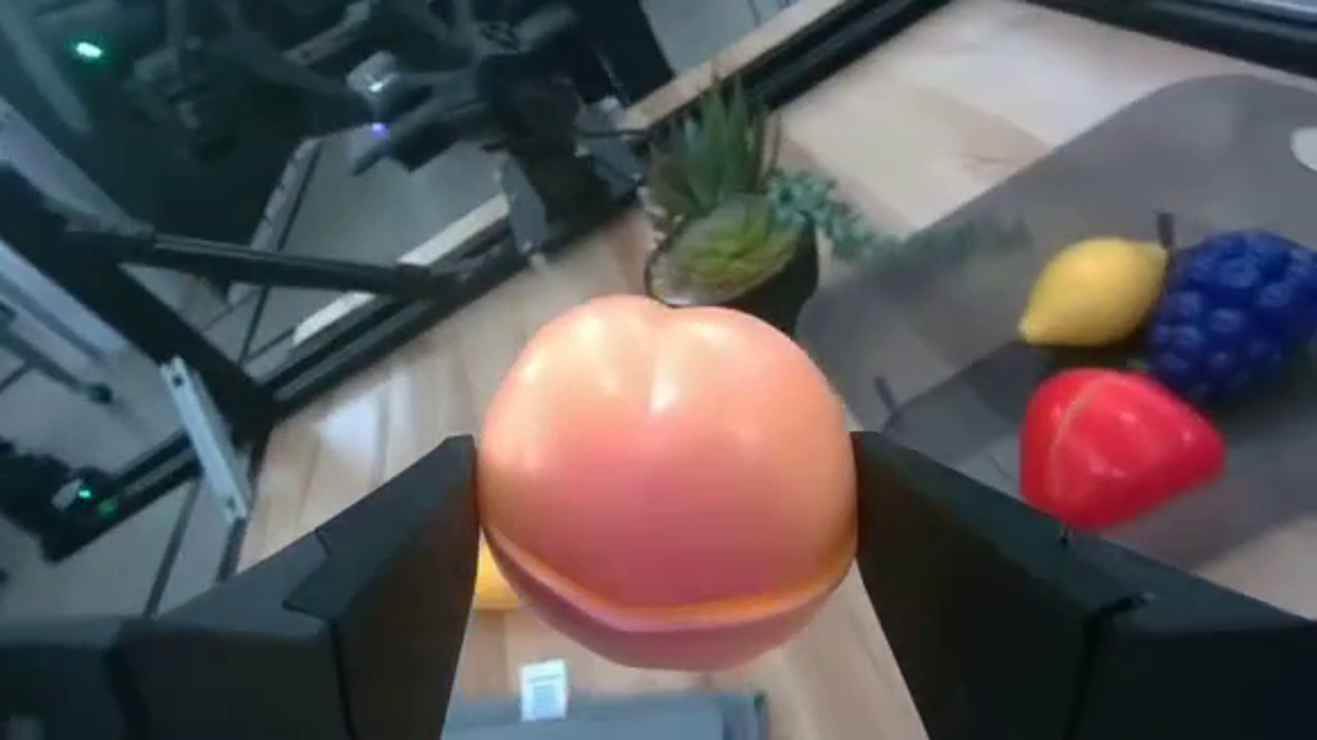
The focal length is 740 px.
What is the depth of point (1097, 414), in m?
0.248
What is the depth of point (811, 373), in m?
0.097
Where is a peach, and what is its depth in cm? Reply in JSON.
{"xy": [664, 480], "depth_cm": 8.5}
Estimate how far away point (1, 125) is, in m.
3.440
